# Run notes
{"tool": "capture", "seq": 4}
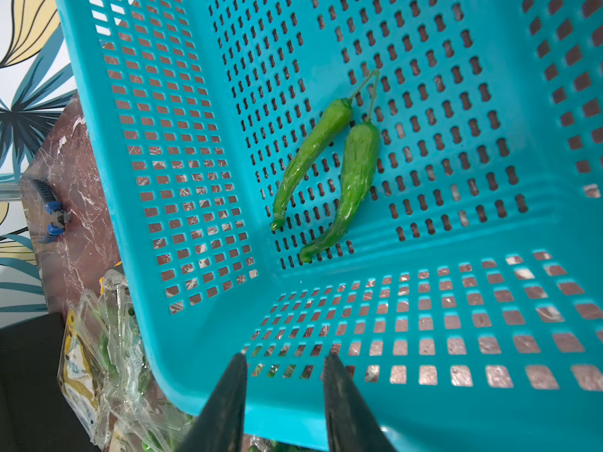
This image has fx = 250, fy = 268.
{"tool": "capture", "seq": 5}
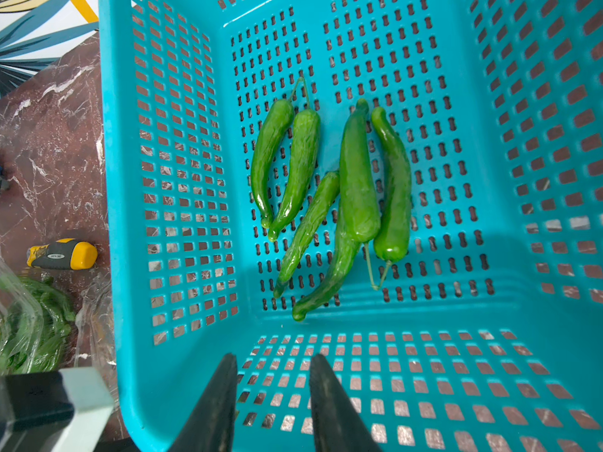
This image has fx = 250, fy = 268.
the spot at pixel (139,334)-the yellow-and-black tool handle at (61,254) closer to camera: the spot at pixel (139,334)
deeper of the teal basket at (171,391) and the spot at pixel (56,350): the spot at pixel (56,350)
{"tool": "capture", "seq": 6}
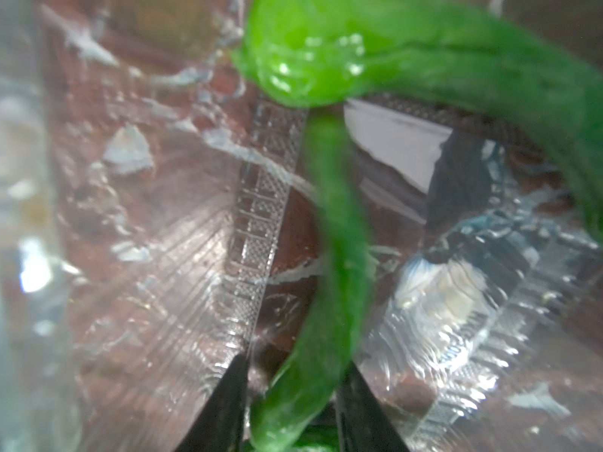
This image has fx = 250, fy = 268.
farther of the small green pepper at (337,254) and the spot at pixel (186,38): the small green pepper at (337,254)
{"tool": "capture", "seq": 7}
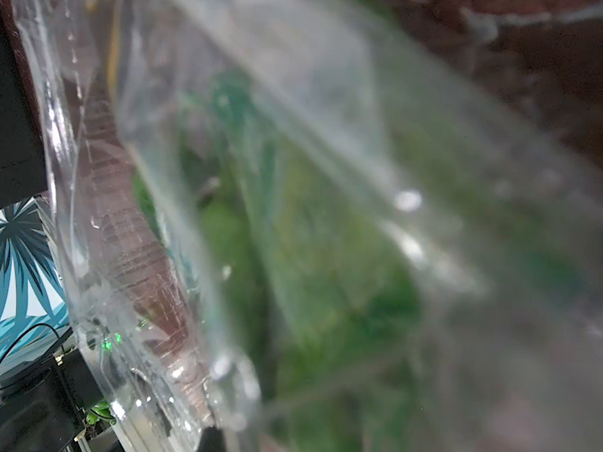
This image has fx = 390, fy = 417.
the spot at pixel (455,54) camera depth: 88mm
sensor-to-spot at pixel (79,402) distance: 380mm
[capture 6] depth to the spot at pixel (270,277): 83mm
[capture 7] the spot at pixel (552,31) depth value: 77mm
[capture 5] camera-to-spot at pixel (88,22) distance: 318mm
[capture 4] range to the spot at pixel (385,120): 175mm
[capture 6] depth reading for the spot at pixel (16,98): 64mm
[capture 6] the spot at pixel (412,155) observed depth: 68mm
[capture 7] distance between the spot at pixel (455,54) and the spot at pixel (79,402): 447mm
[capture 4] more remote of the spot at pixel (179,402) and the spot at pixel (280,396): the spot at pixel (179,402)
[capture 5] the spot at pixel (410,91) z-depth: 201mm
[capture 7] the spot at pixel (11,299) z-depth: 605mm
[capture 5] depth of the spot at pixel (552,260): 154mm
